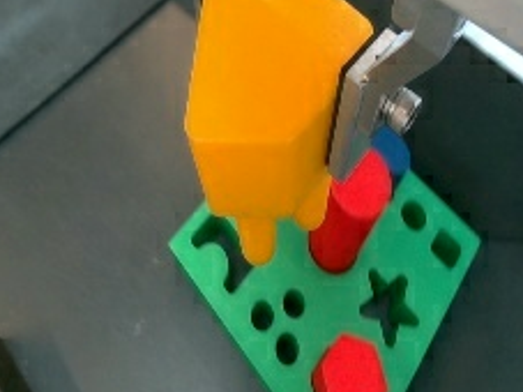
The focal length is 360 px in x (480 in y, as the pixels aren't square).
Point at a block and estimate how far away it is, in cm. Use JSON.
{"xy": [275, 42], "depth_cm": 11.9}
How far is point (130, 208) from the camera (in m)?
0.427
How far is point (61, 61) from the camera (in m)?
0.483
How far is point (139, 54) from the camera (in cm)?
51.8
